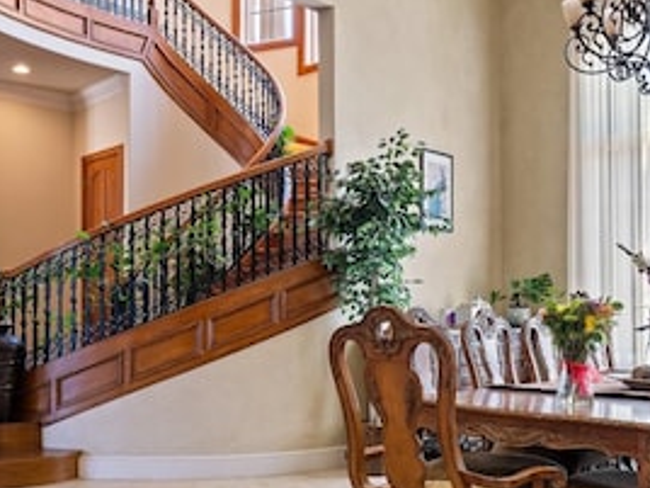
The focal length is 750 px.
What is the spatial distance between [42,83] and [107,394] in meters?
4.59

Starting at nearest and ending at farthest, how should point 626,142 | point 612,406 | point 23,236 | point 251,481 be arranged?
point 612,406, point 251,481, point 626,142, point 23,236

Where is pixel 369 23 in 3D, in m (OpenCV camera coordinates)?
(0.33, -1.69, 6.06)

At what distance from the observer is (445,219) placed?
6404mm

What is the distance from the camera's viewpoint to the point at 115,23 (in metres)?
7.64

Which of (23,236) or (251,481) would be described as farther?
(23,236)

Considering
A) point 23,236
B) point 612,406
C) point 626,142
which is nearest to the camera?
point 612,406

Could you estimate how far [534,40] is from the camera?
6988mm

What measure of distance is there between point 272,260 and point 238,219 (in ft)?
1.27

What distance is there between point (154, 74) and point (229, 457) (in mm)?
4482

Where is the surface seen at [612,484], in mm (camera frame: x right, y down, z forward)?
(1007, 854, 2644)

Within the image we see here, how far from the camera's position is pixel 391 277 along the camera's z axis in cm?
539

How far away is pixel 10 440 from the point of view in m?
4.79

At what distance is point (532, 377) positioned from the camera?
412cm

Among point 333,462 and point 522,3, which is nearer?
point 333,462

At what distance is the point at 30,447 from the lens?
4852 mm

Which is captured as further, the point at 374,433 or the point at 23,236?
the point at 23,236

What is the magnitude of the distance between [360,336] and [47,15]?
19.6ft

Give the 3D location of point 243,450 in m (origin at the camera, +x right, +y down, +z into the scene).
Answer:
(-0.57, 1.43, 5.01)

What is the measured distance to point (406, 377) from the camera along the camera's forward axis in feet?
7.09

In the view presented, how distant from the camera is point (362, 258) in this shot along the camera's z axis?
17.3 feet

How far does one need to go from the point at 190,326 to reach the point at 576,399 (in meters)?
2.79

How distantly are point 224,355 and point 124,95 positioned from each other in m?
4.07
